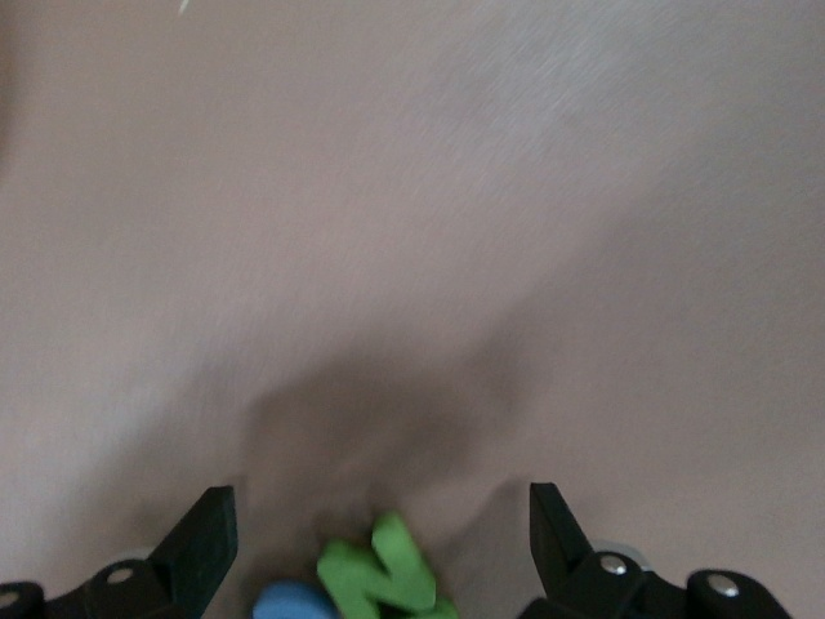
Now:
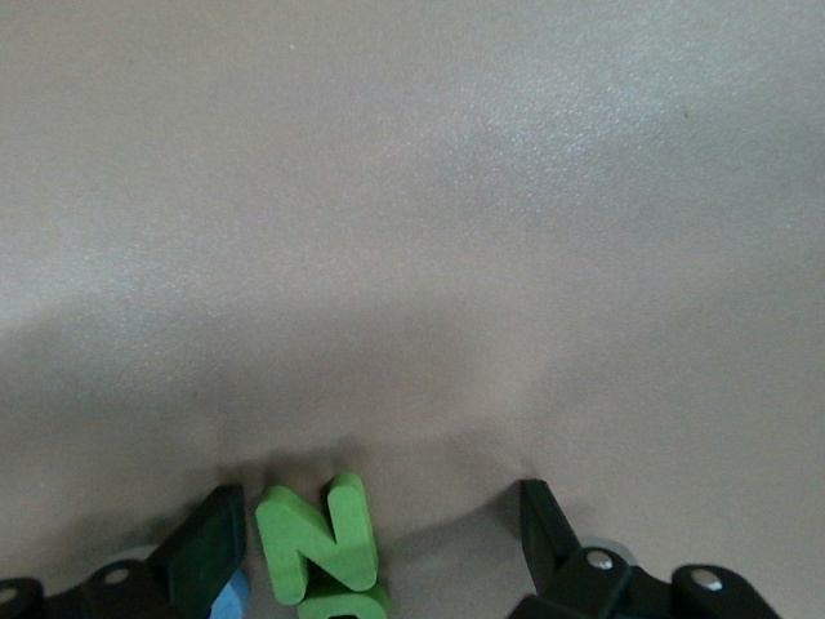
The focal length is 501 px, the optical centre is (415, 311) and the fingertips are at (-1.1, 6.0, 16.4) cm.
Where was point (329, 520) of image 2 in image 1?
[379, 559]
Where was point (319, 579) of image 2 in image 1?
[388, 612]
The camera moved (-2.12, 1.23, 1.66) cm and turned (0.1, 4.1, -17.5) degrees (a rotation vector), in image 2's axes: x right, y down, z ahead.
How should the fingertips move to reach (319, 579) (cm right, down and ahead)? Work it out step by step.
In image 1: (388, 612)
Lens distortion: small
Corrected for the turn = (388, 612) rotated by (-0.1, -4.1, 17.5) degrees = (261, 589)
Shift in x = 261 - 319 = -58 px
Pixels from centre = 261 - 415 = -154 px
Depth = (focal length × move right - pixels from centre × move ahead) / shift = (501 × (-2.12) - (-154) × 1.66) / (-58) = (-1062.12 - (-255.64)) / (-58) = -806.48 / (-58) = 13.9 cm
Right of the camera = (x - centre x) × depth / focal length = (319 - 415) × 13.9 / 501 = -2.7 cm
Down from the camera = (y - centre y) × depth / focal length = (579 - 311) × 13.9 / 501 = 7.4 cm
From the fingertips = (right, down, depth) - fingertips = (-2.7, 7.4, 13.9) - (-1.1, 6.0, 16.4) = (-1.6, 1.4, -2.5) cm
If I closed now, would that point be between the fingertips? maybe
